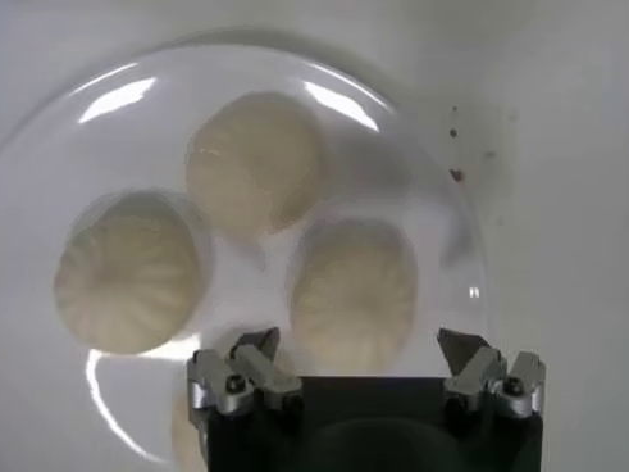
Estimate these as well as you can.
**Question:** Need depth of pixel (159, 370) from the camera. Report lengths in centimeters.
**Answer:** Roughly 26.3 cm from the viewpoint.

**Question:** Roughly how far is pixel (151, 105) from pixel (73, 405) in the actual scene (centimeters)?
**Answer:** About 18.5 cm, straight-line.

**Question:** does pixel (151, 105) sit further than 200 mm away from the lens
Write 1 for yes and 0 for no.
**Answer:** 1

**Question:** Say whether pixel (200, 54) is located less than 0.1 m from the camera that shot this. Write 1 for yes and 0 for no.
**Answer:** 0

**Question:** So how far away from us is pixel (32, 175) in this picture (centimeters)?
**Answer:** It's roughly 25.1 cm from the lens.

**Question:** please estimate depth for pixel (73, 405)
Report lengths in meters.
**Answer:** Depth: 0.258 m.

